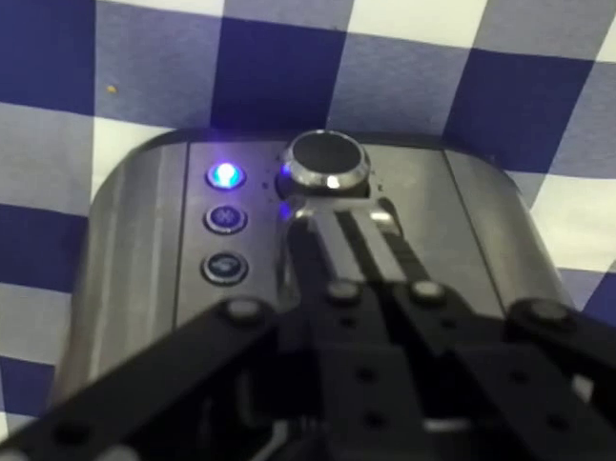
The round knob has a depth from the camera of 19cm.
